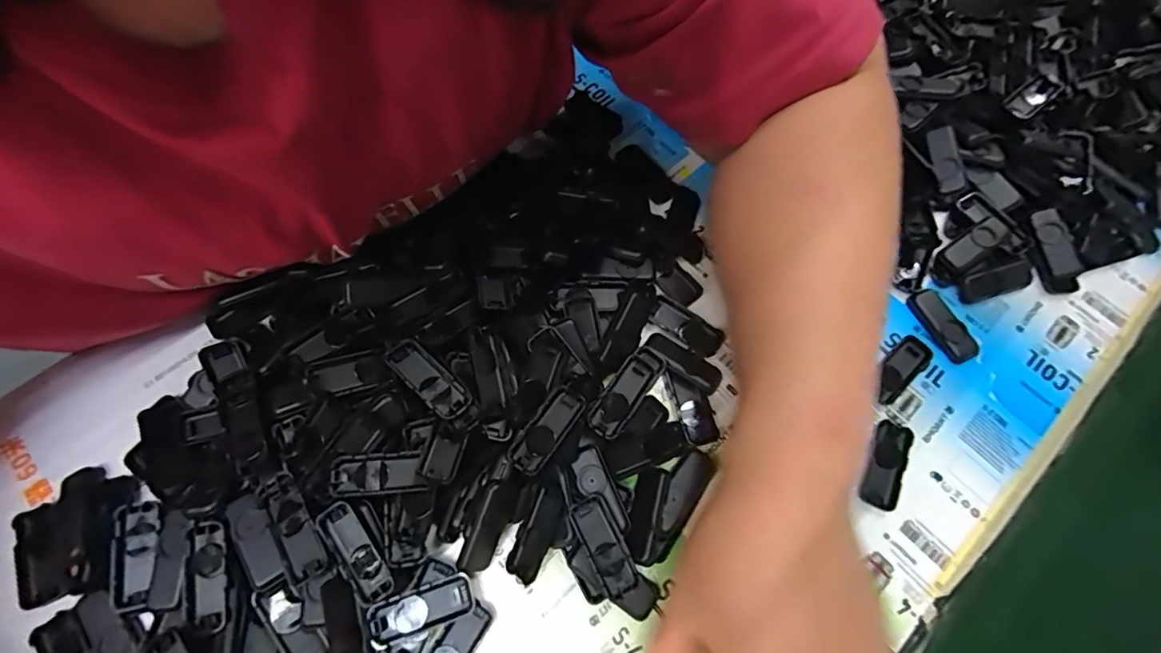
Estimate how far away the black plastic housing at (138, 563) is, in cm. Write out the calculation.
Opposite edges: (140, 502), (128, 613)
Physical size ≈ 5.2 cm
Size in pixels = √((140 - 128)² + (613 - 502)²) = 112 px
Focal length ≈ 510 px
Distance = focal length × physical size / size in pixels = 510 × 5.2 / 112 = 23.7 cm
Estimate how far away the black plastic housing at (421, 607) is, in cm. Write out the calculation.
Opposite edges: (369, 631), (472, 593)
Physical size ≈ 5.1 cm
Size in pixels = √((472 - 369)² + (631 - 593)²) = 110 px
Distance = focal length × physical size / size in pixels = 510 × 5.1 / 110 = 23.6 cm
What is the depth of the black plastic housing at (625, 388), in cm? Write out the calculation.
Opposite edges: (654, 354), (596, 433)
Physical size ≈ 5.2 cm
Size in pixels = √((654 - 596)² + (433 - 354)²) = 98 px
Distance = focal length × physical size / size in pixels = 510 × 5.2 / 98 = 27.1 cm
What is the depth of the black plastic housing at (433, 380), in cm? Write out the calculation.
Opposite edges: (395, 345), (463, 413)
Physical size ≈ 4.7 cm
Size in pixels = √((463 - 395)² + (413 - 345)²) = 96 px
Distance = focal length × physical size / size in pixels = 510 × 4.7 / 96 = 25.0 cm
